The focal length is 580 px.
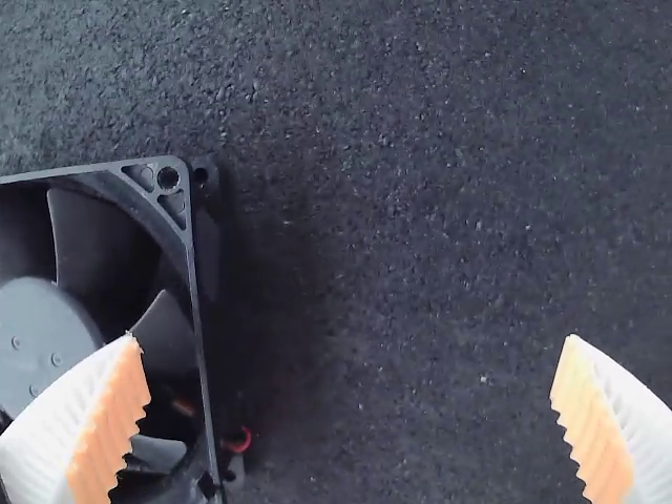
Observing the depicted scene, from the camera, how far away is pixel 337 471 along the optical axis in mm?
159

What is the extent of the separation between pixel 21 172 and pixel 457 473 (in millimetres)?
157

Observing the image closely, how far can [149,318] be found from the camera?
0.403 feet

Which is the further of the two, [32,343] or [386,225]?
[386,225]

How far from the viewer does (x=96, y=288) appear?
122mm

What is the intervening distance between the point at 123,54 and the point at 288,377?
10.0 centimetres

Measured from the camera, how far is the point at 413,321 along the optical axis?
15.0cm

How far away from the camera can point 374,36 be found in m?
0.137

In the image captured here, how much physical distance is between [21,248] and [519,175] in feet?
0.420

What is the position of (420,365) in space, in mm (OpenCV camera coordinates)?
(20, 27, 153)

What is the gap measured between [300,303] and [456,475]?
69 millimetres

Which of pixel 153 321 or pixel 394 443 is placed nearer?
pixel 153 321

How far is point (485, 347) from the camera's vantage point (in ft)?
0.497

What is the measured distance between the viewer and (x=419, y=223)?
14.6 centimetres

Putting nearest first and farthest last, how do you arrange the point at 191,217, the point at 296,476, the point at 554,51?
the point at 191,217 < the point at 554,51 < the point at 296,476

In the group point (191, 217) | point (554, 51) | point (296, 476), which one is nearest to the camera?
point (191, 217)

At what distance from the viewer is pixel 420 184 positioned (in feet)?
0.472

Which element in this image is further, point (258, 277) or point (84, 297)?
point (258, 277)

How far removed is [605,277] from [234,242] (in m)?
0.102

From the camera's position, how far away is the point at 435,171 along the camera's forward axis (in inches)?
5.64

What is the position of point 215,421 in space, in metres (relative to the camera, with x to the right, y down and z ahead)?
(-0.030, 0.036, 0.127)

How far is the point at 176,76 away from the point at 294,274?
6.1cm

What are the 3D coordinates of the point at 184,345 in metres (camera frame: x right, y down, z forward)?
(-0.036, 0.018, 0.124)
